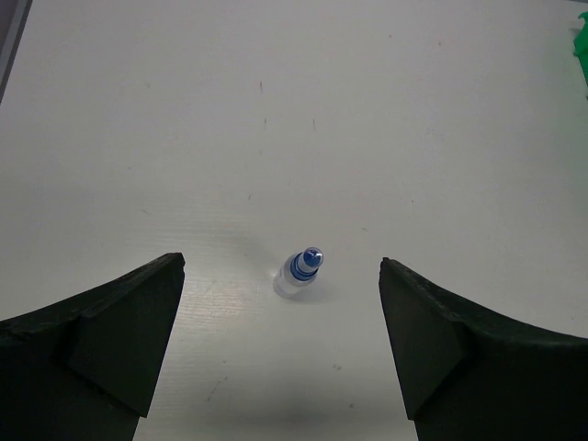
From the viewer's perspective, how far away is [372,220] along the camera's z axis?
44.1 cm

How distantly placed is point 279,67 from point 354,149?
0.501 feet

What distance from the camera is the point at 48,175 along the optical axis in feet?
1.28

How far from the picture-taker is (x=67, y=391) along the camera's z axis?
0.248 ft

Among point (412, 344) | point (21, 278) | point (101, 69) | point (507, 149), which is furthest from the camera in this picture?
point (507, 149)

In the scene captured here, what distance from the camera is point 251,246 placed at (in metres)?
0.41

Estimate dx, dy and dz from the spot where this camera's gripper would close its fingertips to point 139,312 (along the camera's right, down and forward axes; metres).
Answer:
(-0.041, 0.010, -0.040)

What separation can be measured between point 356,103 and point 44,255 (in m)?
0.41

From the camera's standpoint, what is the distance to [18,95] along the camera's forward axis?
0.41 meters

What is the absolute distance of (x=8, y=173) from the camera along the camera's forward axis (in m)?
0.39

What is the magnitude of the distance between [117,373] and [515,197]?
1.743ft

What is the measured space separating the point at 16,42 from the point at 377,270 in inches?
20.35

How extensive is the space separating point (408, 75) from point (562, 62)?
289 mm

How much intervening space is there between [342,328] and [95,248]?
10.90 inches

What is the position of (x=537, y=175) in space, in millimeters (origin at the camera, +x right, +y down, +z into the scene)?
(346, -69, 507)

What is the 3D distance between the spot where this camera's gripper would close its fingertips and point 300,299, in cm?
25.6

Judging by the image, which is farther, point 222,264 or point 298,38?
point 298,38

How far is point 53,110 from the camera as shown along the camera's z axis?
415 millimetres

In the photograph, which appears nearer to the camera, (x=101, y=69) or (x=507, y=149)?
(x=101, y=69)

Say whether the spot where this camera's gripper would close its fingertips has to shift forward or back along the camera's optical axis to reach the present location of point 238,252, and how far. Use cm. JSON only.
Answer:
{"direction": "forward", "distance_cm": 25.2}

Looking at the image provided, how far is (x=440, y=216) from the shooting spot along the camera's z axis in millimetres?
459

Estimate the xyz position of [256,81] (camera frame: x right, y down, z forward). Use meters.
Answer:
(-0.049, -0.188, 0.475)

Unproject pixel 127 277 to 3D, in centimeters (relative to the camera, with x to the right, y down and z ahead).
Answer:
(-5.3, 1.7, 11.3)

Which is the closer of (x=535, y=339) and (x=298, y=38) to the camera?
(x=535, y=339)

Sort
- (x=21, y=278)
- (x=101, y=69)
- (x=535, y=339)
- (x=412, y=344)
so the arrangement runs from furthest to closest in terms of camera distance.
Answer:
(x=101, y=69) → (x=21, y=278) → (x=412, y=344) → (x=535, y=339)

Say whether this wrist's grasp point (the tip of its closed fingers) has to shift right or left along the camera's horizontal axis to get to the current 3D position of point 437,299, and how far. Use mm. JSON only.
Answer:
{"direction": "right", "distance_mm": 44}

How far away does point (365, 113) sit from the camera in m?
0.49
